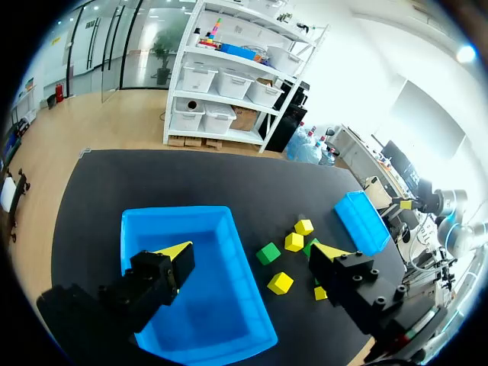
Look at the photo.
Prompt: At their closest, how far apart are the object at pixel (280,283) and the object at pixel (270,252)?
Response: 2.5 centimeters

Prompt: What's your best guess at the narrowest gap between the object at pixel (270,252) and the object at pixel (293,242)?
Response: 3.7 centimeters

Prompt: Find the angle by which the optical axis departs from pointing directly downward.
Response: 48 deg

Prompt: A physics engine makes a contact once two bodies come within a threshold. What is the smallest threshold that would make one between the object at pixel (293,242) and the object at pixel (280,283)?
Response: 6.7 centimeters

